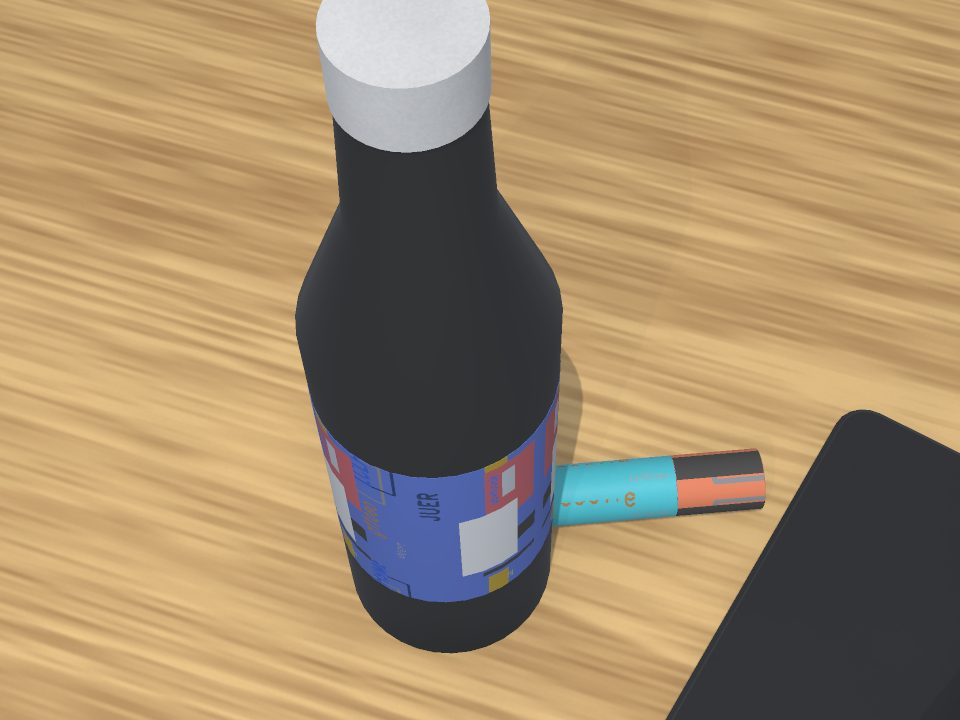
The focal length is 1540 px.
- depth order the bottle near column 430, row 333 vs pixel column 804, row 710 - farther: Pixel column 804, row 710.
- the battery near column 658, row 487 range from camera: 45.4 cm.
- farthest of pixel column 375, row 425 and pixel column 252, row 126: Pixel column 252, row 126.
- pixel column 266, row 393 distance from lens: 49.3 cm.
